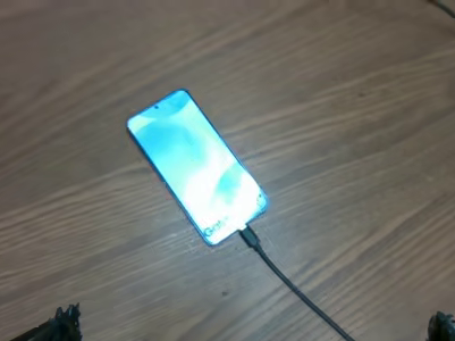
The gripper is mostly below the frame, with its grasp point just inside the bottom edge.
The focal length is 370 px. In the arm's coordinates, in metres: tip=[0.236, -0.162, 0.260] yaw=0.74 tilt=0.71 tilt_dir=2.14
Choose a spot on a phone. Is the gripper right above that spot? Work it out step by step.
Phone: pixel (219, 194)
Where the gripper would land: (215, 305)
Error right in the picture ≈ -0.001 m
Error up in the picture ≈ 0.108 m
Picture right, in the arm's axes = (cos(yaw), sin(yaw)) = (cos(0.74), sin(0.74)) = (0.738, 0.674)
Picture up, in the arm's axes = (-sin(yaw), cos(yaw)) = (-0.674, 0.738)
Move = error right · picture right + error up · picture up = -0.001 · (0.738, 0.674) + 0.108 · (-0.674, 0.738) = (-0.074, 0.079) m
Target = tip + move = (0.236, -0.162) + (-0.074, 0.079) = (0.162, -0.083) m
Length of the move = √((-0.074)² + 0.079²) = 0.108 m
Lined up (within 0.02 m)? 0.108 ≥ 0.02, so no
